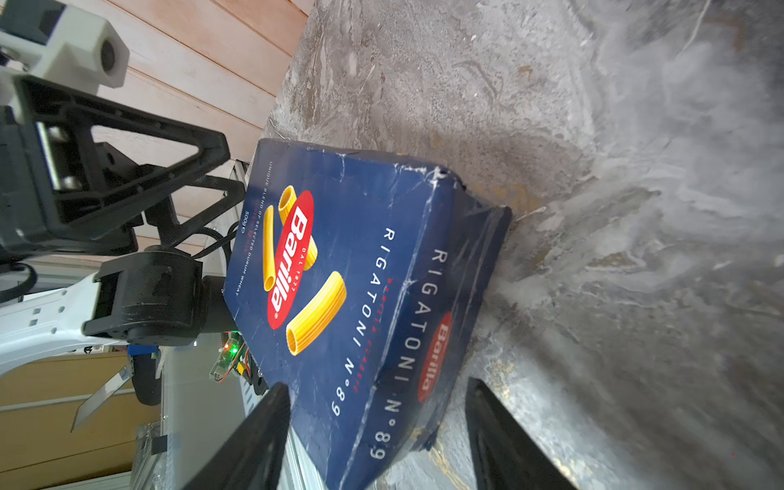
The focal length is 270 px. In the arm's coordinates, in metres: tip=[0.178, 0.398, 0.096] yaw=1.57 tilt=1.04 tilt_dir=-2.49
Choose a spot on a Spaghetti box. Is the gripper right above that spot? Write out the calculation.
Spaghetti box: at (368, 242)
Going straight down, the gripper lands at: (410, 386)
Offset right in the picture ~ -0.010 m
Offset up in the picture ~ 0.056 m
Picture right, in the arm's axes = (cos(yaw), sin(yaw)) = (cos(1.57), sin(1.57)) = (0.001, 1.000)
Picture up, in the arm's axes = (-sin(yaw), cos(yaw)) = (-1.000, 0.001)
Move = offset right * picture right + offset up * picture up = -0.010 * (0.001, 1.000) + 0.056 * (-1.000, 0.001) = (-0.056, -0.010) m
Goal = tip + move = (0.178, 0.398) + (-0.056, -0.010) = (0.122, 0.388) m
Length of the move = sqrt((-0.056)**2 + (-0.010)**2) = 0.057 m
Lined up (within 0.02 m)? 0.057 >= 0.02, so no
